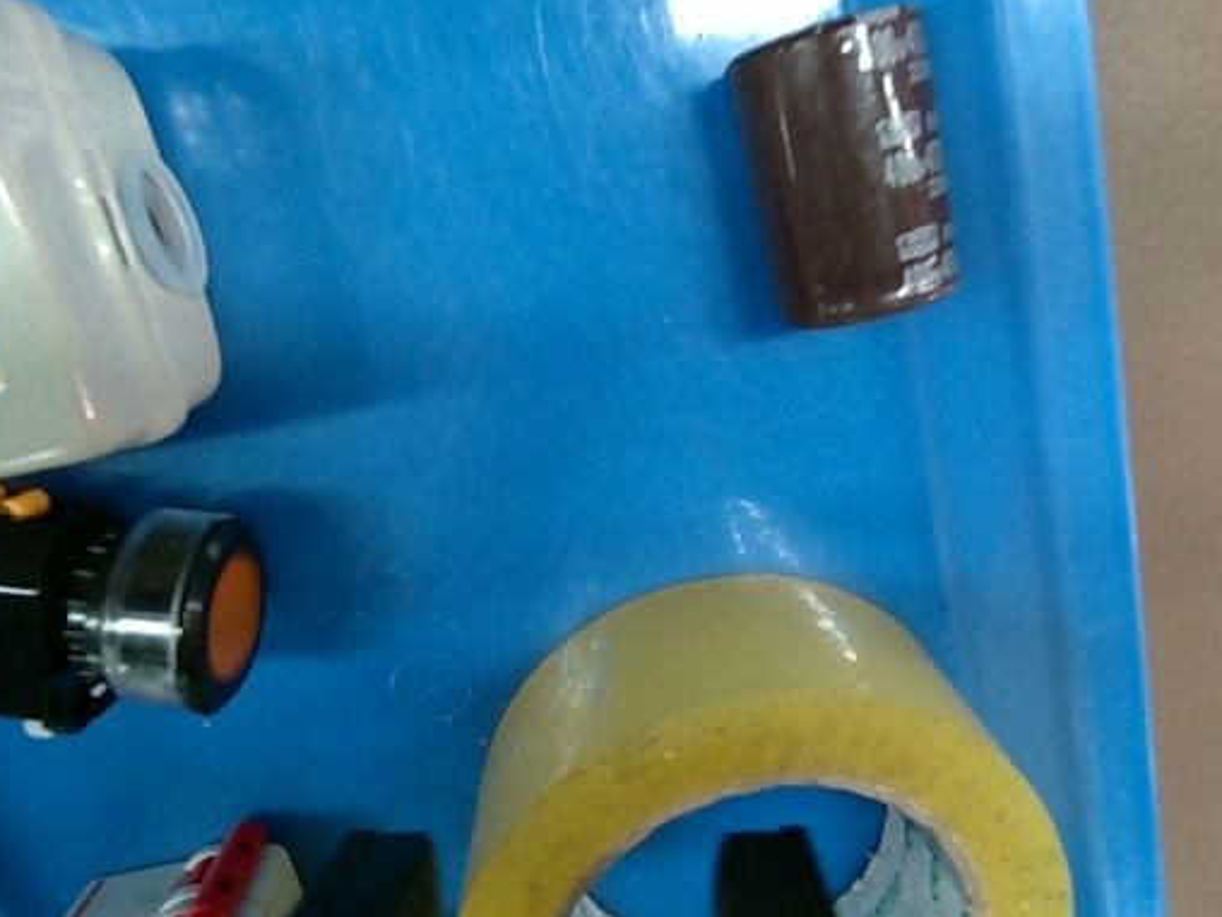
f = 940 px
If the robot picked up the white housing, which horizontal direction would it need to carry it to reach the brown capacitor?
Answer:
right
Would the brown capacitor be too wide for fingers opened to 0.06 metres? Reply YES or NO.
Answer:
NO
